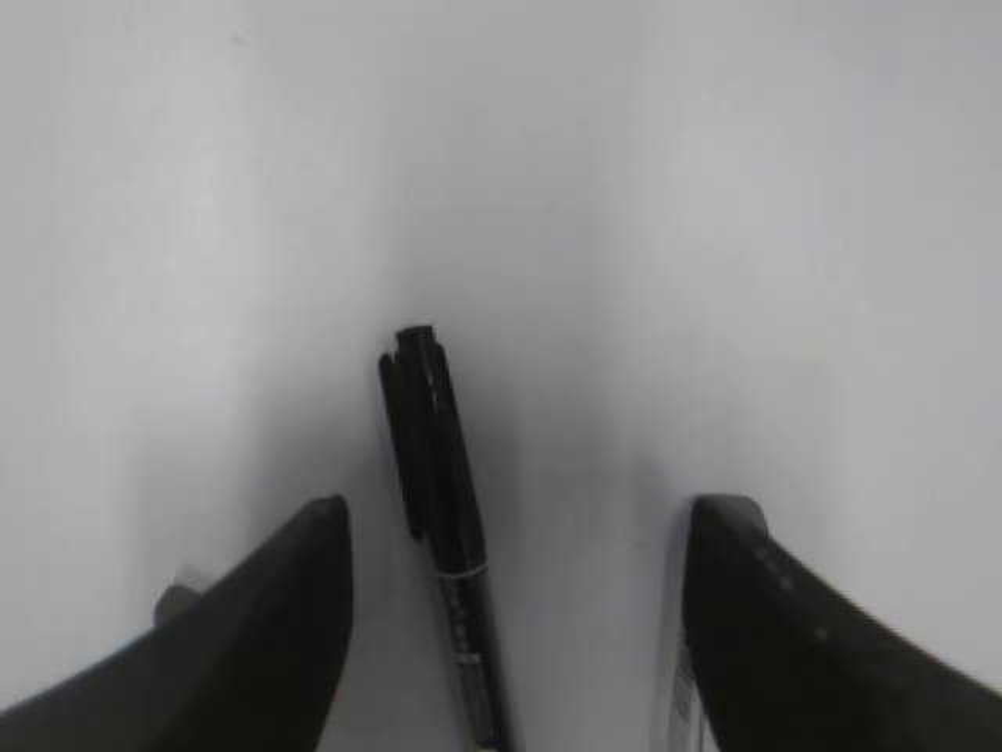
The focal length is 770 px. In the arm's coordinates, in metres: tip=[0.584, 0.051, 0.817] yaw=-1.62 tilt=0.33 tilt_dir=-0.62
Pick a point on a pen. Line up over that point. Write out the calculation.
Pen: pixel (432, 462)
Where the gripper would land: (481, 504)
Error right in the image: about -0.009 m
Error up in the image: about 0.010 m
Image right, in the arm's axes = (cos(yaw), sin(yaw)) = (cos(-1.62), sin(-1.62)) = (-0.049, -0.999)
Image up, in the arm's axes = (-sin(yaw), cos(yaw)) = (0.999, -0.049)
Move = error right * image right + error up * image up = -0.009 * (-0.049, -0.999) + 0.010 * (0.999, -0.049) = (0.010, 0.009) m
New position = tip + move = (0.584, 0.051) + (0.010, 0.009) = (0.594, 0.060) m
Distance to move = sqrt(0.010^2 + 0.009^2) = 0.013 m
Already lined up (within 0.02 m)? 0.013 < 0.02, so yes
